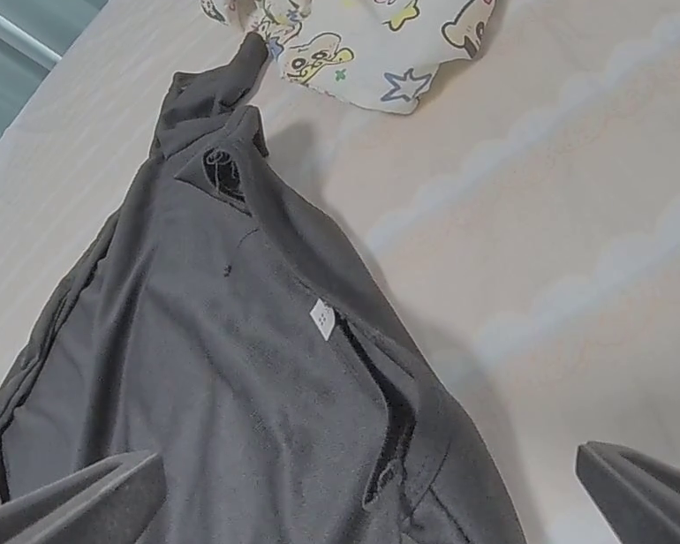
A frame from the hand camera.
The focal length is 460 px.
Query: Please tell me the depth of the surface at column 355, row 311 as seen from the camera.
Result: 19.0 centimetres.
Query: Next, the distance between the surface at column 367, row 184 and the surface at column 207, row 238.
Result: 12.8 centimetres.
Query: Please estimate how far the surface at column 355, row 311 lies from the surface at column 442, row 294.
Result: 3.9 centimetres.
Query: Between the surface at column 333, row 146 and the surface at column 478, row 388, which is further from where the shot was taken?
Result: The surface at column 333, row 146.
Query: Judge whether the surface at column 341, row 18 lies more than 14 centimetres away from the camera.
Result: Yes.
